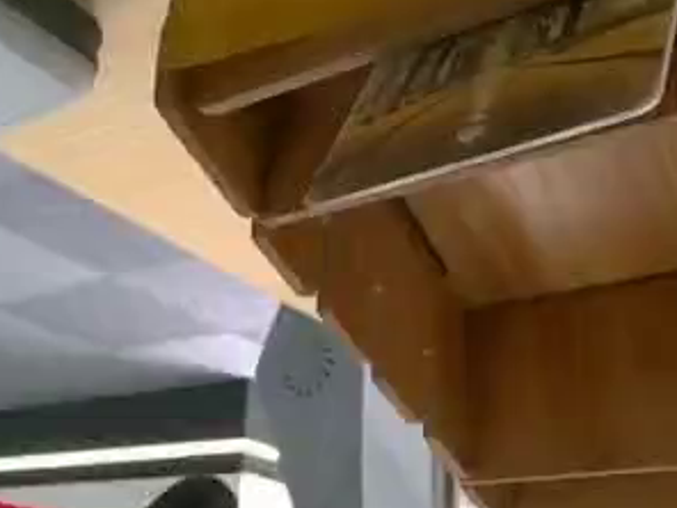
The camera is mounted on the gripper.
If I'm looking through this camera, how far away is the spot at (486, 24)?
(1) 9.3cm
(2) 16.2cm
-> 2
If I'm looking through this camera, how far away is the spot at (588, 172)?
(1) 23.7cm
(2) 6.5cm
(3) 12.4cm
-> 1
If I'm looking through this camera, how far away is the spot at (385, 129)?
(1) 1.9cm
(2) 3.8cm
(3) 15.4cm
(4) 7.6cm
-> 3
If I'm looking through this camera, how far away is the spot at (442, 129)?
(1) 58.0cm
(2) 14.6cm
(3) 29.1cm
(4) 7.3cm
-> 2
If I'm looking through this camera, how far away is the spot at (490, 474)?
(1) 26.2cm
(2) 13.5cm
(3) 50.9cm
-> 1
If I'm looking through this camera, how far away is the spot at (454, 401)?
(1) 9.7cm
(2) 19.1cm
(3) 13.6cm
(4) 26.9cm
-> 4
